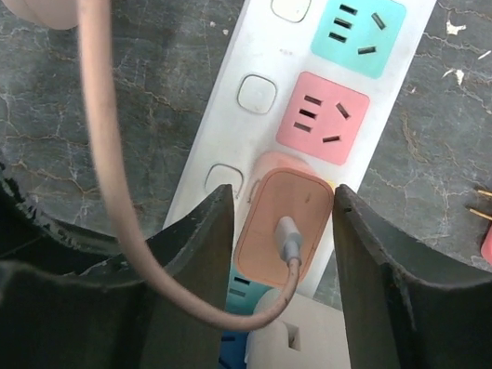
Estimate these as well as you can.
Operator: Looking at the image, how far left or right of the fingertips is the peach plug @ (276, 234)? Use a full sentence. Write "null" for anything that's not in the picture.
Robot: For the fingers to line up with the peach plug @ (276, 234), the hand should shift 0.002 metres left.
